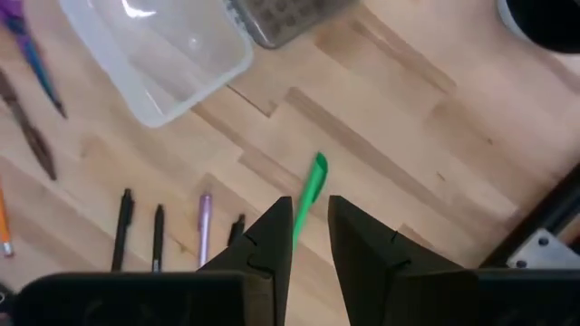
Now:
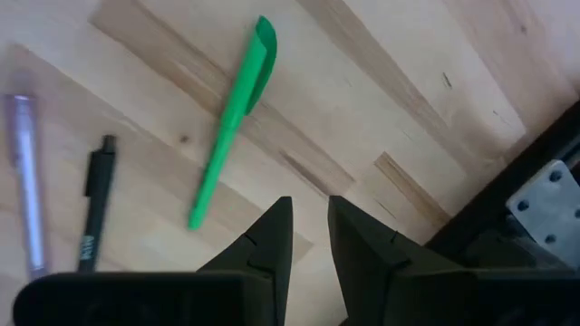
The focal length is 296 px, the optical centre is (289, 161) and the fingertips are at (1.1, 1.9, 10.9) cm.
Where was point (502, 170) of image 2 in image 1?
[505, 237]
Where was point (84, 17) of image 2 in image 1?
[235, 159]
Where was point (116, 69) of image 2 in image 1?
[247, 181]
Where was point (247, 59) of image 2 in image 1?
[312, 174]
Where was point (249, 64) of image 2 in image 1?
[313, 177]
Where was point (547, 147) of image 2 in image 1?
[537, 220]
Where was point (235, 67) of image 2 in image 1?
[306, 178]
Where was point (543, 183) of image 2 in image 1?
[534, 246]
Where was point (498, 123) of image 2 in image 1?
[490, 202]
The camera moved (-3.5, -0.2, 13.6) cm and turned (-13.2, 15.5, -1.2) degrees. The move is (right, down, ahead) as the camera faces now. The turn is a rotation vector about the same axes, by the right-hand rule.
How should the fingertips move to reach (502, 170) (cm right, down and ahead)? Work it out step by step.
Same point in image 1: (505, 237)
Lens distortion: small
Without the rotation = (505, 237) rotated by (13.2, -15.5, 1.2) degrees = (395, 165)
Disparity in x = 395 - 502 = -107 px
Pixels from centre = 395 - 289 = 106 px
Depth = (focal length · move right - pixels from centre · move ahead) / disparity = (296 · (-3.5) - 106 · 13.6) / (-107) = (-1036 - 1441.6) / (-107) = -2477.6 / (-107) = 23.2 cm
Right of the camera ≈ 17.0 cm
Down from the camera ≈ 0.7 cm
From the fingertips = (right, down, depth) - fingertips = (17.0, 0.7, 23.2) - (1.1, 1.9, 10.9) = (15.9, -1.2, 12.3) cm
Between the fingers? no
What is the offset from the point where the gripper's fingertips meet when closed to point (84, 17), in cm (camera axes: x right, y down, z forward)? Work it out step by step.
Same point in image 1: (235, 159)
Lens distortion: small
Without the rotation = (235, 159) rotated by (13.2, -15.5, 1.2) degrees = (143, 83)
Disparity in y = 83 - 17 = 66 px
Pixels from centre = 83 - 161 = -78 px
Depth = (focal length · move down - pixels from centre · move ahead) / disparity = (296 · (-0.2) - (-78) · 13.6) / 66 = (-59.2 - (-1060.8)) / 66 = 1001.6 / 66 = 15.2 cm
Right of the camera ≈ -10.7 cm
Down from the camera ≈ -7.5 cm
From the fingertips = (right, down, depth) - fingertips = (-10.7, -7.5, 15.2) - (1.1, 1.9, 10.9) = (-11.8, -9.4, 4.3) cm
Between the fingers? no
